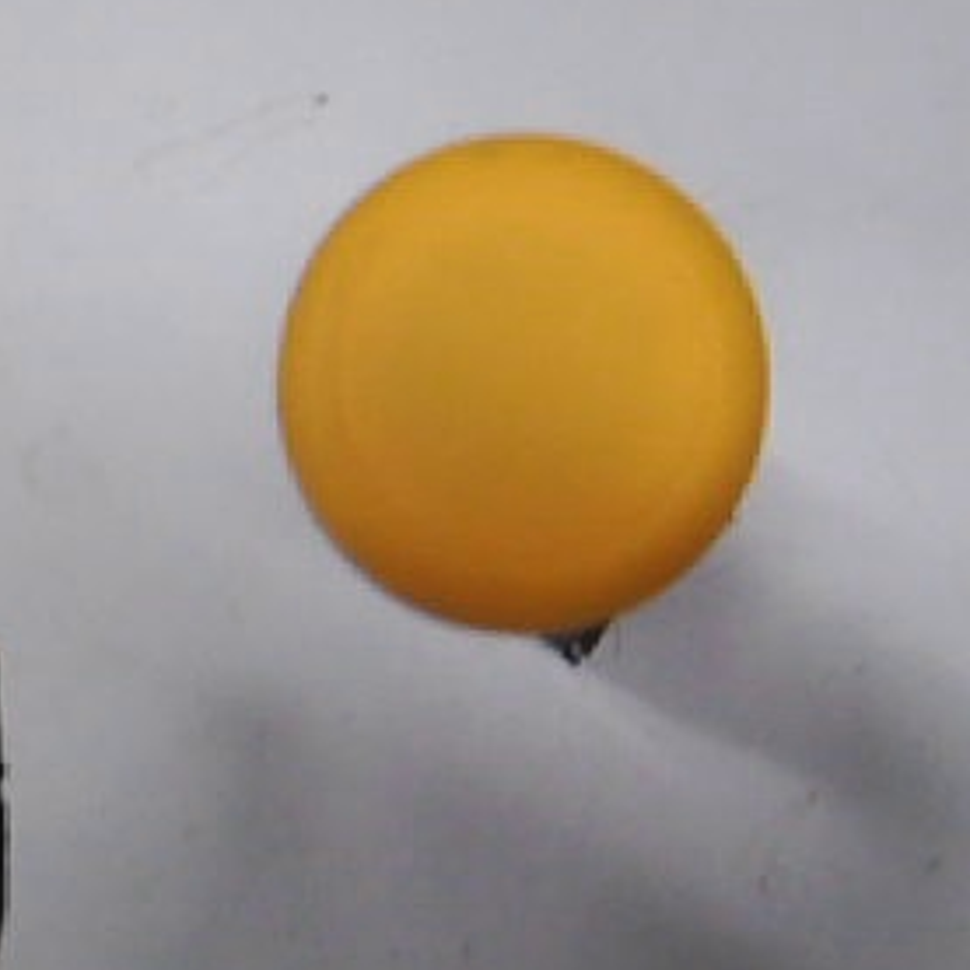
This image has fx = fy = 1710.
Input: Tell me the width of the yellow button in the real world. I need it in inches. Digits only.
Output: 1.5
Input: Let me know the depth of the yellow button. I need it in inches. Digits only.
Output: 5.2
